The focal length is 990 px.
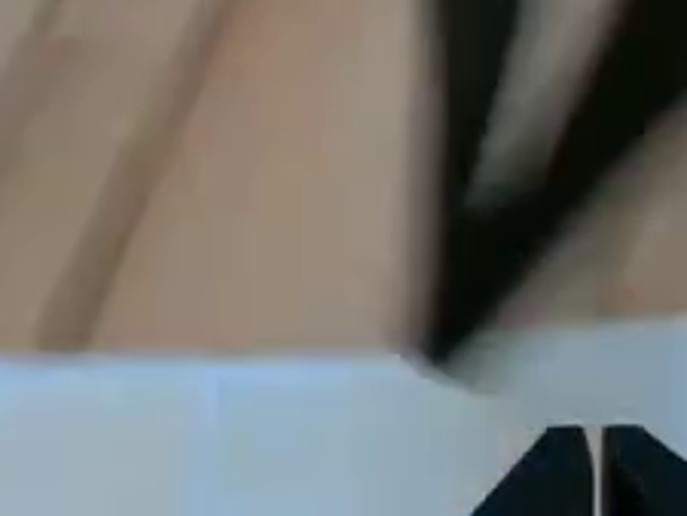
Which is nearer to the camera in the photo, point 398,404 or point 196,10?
point 398,404

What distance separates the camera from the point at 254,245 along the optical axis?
0.802 ft

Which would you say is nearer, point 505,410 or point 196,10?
point 505,410

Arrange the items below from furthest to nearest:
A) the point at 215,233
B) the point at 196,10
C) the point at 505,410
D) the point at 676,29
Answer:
the point at 196,10, the point at 215,233, the point at 505,410, the point at 676,29

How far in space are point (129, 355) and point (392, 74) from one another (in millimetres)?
101

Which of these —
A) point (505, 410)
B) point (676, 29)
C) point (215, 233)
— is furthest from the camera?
point (215, 233)

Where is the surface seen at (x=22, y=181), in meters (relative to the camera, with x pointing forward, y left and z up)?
(0.269, 0.080, 0.019)

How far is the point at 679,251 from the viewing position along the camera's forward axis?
222 millimetres

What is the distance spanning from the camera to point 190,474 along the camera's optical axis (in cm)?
21.2

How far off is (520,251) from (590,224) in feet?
0.04

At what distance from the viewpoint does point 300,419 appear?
21.5cm

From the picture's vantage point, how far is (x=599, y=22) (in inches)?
5.26

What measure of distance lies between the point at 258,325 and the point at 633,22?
0.12m

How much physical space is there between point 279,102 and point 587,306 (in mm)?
102

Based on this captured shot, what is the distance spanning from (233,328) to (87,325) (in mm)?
35

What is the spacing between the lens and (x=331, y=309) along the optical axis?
0.754 ft

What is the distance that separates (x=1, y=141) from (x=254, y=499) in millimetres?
129

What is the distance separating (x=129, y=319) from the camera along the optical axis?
0.24m

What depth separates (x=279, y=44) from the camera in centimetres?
28.4

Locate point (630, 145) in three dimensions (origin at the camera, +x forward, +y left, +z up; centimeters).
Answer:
(13.6, -4.1, 1.6)

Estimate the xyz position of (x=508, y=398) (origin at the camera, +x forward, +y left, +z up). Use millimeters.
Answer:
(209, -36, -30)

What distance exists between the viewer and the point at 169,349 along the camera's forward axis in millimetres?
232
